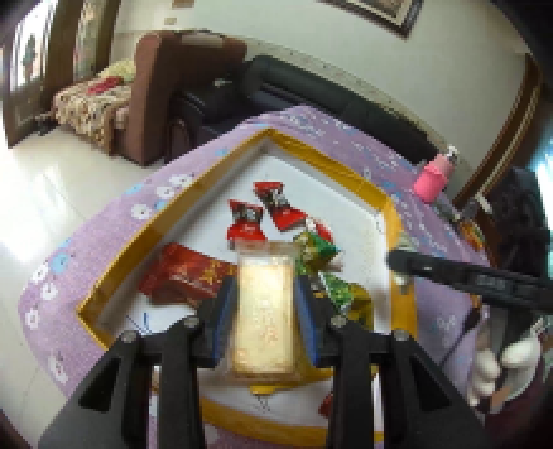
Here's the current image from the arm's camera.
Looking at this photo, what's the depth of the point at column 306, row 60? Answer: I'd say 51 inches.
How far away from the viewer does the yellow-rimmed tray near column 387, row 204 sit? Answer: Its depth is about 11 inches.
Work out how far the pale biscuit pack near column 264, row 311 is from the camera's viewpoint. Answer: Somewhere near 4 inches.
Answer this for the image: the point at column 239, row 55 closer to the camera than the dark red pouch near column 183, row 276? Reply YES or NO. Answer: NO
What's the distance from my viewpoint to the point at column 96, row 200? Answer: Its depth is about 39 inches.
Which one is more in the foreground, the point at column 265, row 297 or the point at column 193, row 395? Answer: The nearer one is the point at column 193, row 395.
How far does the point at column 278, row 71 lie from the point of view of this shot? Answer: Roughly 49 inches.
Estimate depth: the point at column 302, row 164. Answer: Somewhere near 12 inches.
